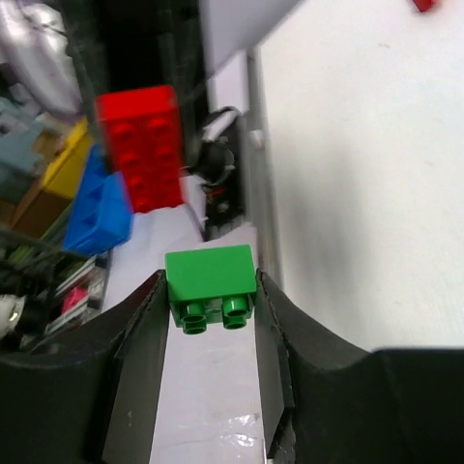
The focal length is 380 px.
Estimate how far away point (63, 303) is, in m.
0.910
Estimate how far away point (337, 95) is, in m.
0.516
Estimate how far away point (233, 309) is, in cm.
13.2
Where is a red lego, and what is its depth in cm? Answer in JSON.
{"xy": [140, 120], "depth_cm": 16.5}
